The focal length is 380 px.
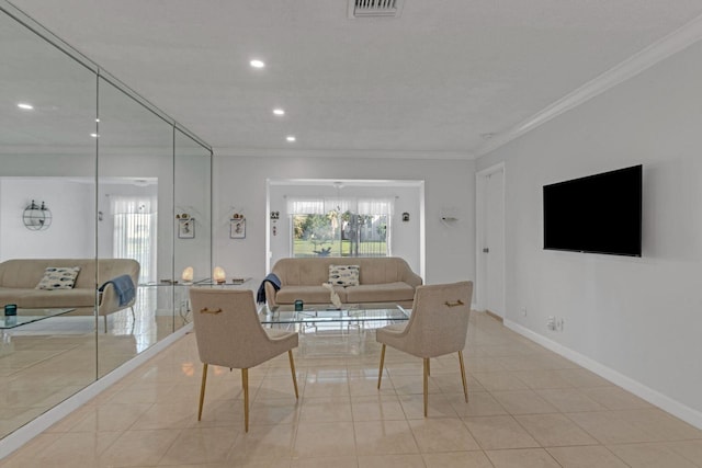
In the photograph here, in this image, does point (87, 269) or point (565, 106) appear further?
point (565, 106)

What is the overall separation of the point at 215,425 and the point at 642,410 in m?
2.87

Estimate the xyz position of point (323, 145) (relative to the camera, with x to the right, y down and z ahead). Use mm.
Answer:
(-403, -1280, 5535)

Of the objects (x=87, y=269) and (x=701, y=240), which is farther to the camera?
(x=87, y=269)

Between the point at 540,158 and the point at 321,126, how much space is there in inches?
97.6

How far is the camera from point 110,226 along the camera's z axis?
123 inches

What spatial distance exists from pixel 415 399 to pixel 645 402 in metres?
1.64

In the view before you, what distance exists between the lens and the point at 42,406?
242 cm

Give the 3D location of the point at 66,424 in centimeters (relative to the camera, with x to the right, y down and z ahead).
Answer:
(-183, 122, 246)

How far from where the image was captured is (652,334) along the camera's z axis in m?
2.75

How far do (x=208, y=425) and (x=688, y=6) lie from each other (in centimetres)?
377

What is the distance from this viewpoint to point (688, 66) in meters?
2.47

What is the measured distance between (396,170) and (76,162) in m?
4.19

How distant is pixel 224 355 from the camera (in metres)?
2.49

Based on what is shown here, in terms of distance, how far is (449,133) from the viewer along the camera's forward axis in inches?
192

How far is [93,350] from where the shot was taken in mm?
2916

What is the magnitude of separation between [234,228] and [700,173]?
17.0 ft

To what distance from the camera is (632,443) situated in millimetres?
2236

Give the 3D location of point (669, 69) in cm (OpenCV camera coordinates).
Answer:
(216, -112, 261)

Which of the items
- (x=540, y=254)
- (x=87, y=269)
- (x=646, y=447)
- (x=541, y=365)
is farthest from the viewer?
(x=540, y=254)

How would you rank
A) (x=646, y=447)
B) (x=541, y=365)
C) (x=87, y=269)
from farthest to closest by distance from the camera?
(x=541, y=365)
(x=87, y=269)
(x=646, y=447)

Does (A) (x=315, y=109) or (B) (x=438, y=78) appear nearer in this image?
(B) (x=438, y=78)

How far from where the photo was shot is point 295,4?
2152mm
